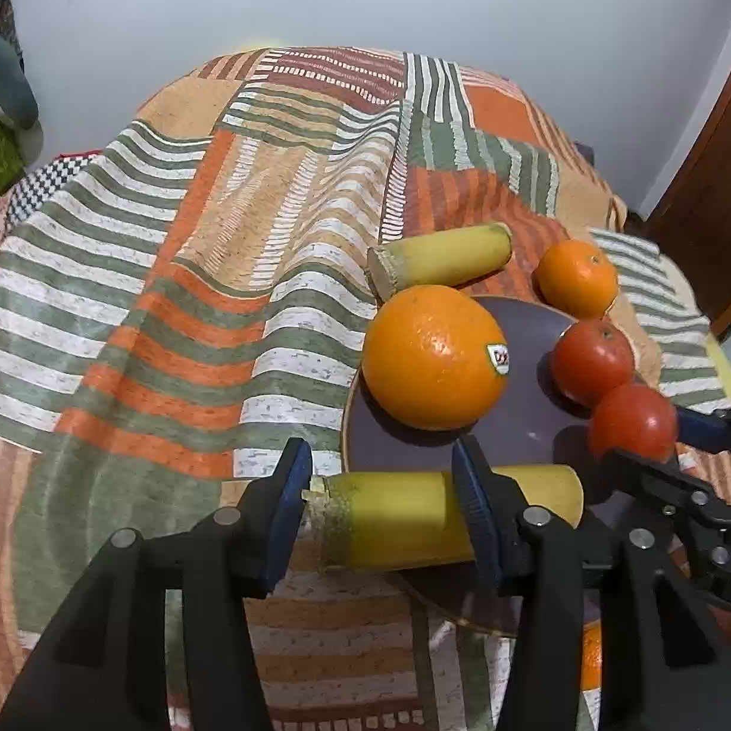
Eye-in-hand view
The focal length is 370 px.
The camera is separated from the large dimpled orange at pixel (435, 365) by 13.6 centimeters.
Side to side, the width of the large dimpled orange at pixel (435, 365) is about 6.0 centimeters.
